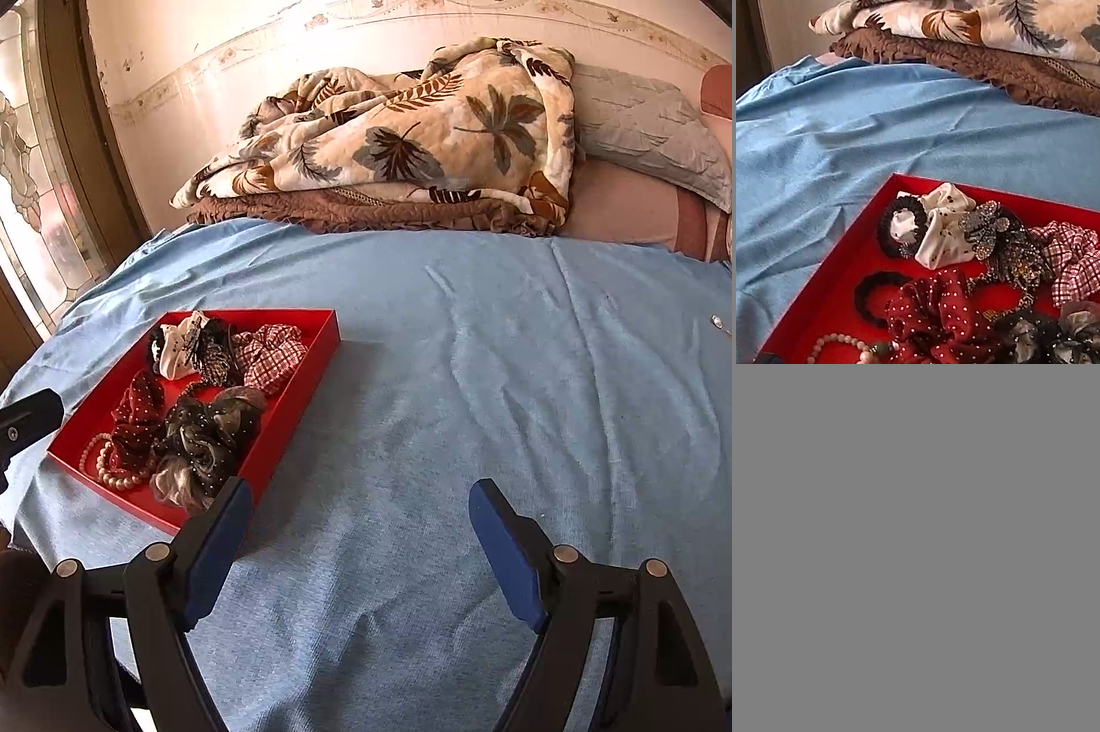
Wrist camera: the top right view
For the folded leaf-print blanket at (1074, 13) and the red tray at (823, 289), how much farther from the camera is the first? Answer in metres.
0.237 m
Which is at less depth: the spot at (1075, 153) or the spot at (1056, 338)?
The spot at (1056, 338)
Give me the range from the camera to the spot at (1030, 318). Answer in metres.
0.218 m
Find the depth of the spot at (905, 203). Answer in metres.
0.327 m
The spot at (953, 19) — depth? Answer in metres.
0.614 m
